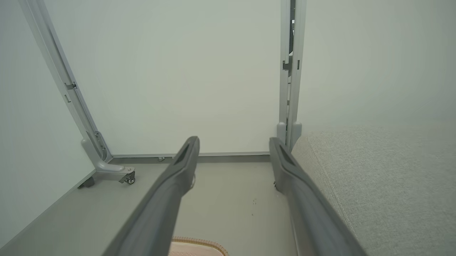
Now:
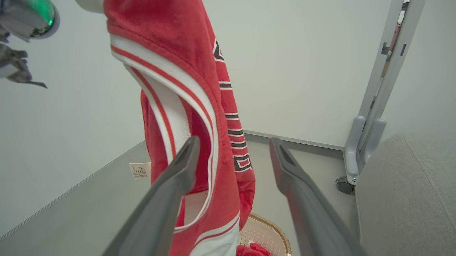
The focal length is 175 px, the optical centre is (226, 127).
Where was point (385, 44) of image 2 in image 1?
[284, 61]
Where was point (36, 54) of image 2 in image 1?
out of view
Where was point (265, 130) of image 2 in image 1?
[206, 149]
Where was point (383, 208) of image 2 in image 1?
hidden
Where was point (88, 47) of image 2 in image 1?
out of view
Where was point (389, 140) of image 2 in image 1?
[298, 141]
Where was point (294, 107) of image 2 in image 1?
[227, 124]
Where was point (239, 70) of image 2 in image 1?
[169, 96]
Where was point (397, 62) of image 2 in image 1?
[296, 75]
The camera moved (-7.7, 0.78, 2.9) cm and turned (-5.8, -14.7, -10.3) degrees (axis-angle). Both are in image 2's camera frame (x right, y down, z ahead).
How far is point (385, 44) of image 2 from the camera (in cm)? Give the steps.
Match in image 1: (284, 61)
Lens distortion: too large to triangulate
Estimated depth: about 53.8 cm
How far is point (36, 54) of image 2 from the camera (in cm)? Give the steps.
Match in image 1: out of view, so can't triangulate
Estimated depth: about 49.4 cm
